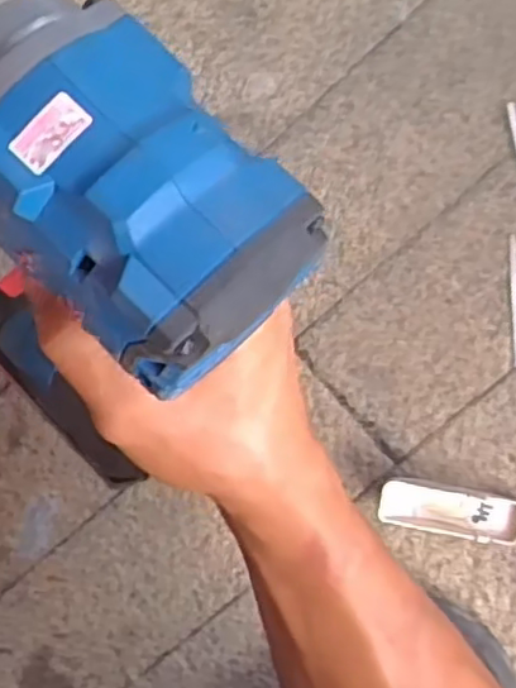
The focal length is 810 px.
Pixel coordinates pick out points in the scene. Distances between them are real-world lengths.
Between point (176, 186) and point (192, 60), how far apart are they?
343 mm

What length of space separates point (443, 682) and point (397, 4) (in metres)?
0.366

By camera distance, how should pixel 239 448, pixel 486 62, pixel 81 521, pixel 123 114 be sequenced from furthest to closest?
1. pixel 81 521
2. pixel 486 62
3. pixel 239 448
4. pixel 123 114

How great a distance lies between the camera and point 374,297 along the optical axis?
49.4cm

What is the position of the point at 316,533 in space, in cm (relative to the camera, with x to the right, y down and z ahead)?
(2.0, 6.4, 27.5)

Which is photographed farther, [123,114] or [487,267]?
[487,267]

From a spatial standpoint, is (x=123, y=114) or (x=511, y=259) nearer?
(x=123, y=114)

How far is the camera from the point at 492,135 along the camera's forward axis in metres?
0.474

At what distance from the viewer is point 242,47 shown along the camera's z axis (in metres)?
0.487

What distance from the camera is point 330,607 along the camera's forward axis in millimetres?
284

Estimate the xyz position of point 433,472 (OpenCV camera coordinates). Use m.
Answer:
(0.107, 0.078, 0.499)

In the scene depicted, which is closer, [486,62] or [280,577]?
[280,577]

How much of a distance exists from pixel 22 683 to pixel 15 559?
0.085 m

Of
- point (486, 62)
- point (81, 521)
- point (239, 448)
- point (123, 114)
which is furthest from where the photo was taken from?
point (81, 521)

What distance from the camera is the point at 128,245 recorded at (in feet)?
0.587

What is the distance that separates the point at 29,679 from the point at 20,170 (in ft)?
1.495

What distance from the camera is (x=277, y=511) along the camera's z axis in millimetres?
271

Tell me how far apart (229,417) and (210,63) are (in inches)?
12.09

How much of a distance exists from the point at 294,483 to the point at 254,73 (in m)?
0.301

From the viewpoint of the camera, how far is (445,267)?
1.594ft

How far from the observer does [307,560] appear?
27.8 cm

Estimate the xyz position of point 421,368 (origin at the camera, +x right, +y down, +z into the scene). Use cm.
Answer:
(10.0, 1.5, 49.5)

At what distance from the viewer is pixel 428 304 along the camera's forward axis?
0.490 meters
